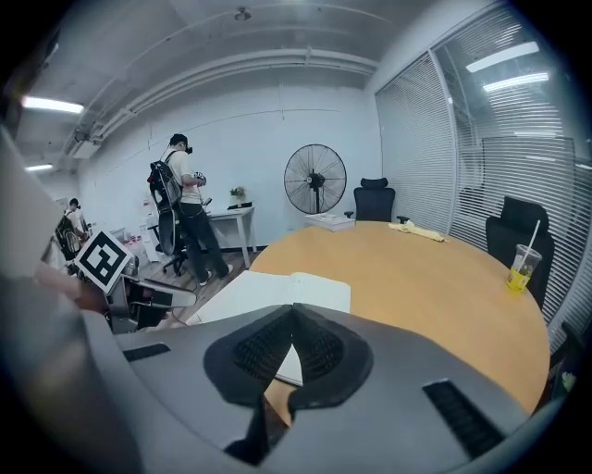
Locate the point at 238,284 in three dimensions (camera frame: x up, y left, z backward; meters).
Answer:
(-0.127, 0.140, -0.321)

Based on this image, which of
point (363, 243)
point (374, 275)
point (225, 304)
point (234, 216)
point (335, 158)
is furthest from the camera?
point (234, 216)

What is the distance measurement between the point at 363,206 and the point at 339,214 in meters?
0.43

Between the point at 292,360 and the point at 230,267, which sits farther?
the point at 230,267

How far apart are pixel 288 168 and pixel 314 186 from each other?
362 millimetres

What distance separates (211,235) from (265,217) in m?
0.88

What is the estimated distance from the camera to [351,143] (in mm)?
1745

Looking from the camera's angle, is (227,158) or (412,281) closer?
(412,281)

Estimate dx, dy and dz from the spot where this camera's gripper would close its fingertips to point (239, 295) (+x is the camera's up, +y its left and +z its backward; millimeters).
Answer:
(-86, 117, -178)

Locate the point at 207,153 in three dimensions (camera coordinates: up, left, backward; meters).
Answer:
(1.219, 1.320, -1.751)

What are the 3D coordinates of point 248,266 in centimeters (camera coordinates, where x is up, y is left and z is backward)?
(-43.1, 60.8, -175.9)

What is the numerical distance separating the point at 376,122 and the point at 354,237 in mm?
2108

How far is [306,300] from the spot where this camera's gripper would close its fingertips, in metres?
0.17

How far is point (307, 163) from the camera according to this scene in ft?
4.78

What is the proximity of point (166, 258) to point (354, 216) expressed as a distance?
9.884ft

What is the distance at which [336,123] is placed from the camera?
169.2cm

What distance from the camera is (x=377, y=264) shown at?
37.2 cm

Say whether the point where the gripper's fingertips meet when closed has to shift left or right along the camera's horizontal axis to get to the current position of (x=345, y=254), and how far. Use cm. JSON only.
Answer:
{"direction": "right", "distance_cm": 17.7}

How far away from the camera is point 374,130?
64.23 inches

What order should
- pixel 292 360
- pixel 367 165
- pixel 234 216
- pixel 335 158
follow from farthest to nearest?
pixel 367 165 → pixel 234 216 → pixel 335 158 → pixel 292 360

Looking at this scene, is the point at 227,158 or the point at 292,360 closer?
the point at 292,360

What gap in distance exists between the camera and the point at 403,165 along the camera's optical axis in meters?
1.27

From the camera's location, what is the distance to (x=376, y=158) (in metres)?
1.70

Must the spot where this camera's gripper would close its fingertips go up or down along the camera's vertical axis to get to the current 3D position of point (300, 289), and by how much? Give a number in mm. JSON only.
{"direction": "down", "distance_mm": 64}

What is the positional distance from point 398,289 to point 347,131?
88.06 inches

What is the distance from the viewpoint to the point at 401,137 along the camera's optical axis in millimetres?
1180

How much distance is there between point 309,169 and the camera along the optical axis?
58.48 inches
